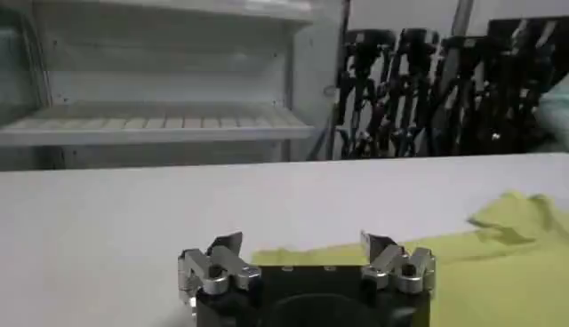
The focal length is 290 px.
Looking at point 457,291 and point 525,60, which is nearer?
point 457,291

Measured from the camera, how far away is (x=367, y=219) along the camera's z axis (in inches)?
14.37

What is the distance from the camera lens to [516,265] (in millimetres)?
298

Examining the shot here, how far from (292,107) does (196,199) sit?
0.874 metres

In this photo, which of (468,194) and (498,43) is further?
(498,43)

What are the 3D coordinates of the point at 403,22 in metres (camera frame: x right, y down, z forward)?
(0.638, -0.782, 1.578)

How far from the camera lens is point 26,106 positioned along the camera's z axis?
1.007 meters

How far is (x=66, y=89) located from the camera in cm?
107.0

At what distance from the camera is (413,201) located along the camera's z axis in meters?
0.415

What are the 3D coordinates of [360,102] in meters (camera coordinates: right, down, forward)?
(0.285, -0.245, 1.113)

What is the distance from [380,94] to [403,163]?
58.6cm

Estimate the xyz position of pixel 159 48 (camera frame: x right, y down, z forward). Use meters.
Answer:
(-0.477, -0.450, 1.106)

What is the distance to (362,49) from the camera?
43.22 inches

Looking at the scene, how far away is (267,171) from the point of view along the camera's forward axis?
473 mm

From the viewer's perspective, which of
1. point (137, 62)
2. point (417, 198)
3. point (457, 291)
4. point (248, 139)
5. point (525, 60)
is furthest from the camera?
point (525, 60)

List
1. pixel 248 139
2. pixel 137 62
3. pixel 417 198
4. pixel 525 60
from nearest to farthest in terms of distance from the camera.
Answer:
pixel 417 198 → pixel 248 139 → pixel 137 62 → pixel 525 60

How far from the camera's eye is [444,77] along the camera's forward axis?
1.421m

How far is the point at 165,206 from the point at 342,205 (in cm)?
22.5

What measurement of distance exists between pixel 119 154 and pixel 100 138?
1.271 ft

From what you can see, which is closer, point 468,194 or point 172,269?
point 172,269

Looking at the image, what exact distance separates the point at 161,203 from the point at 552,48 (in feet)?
5.217

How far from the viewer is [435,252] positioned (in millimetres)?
310

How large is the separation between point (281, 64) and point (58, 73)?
0.830 m
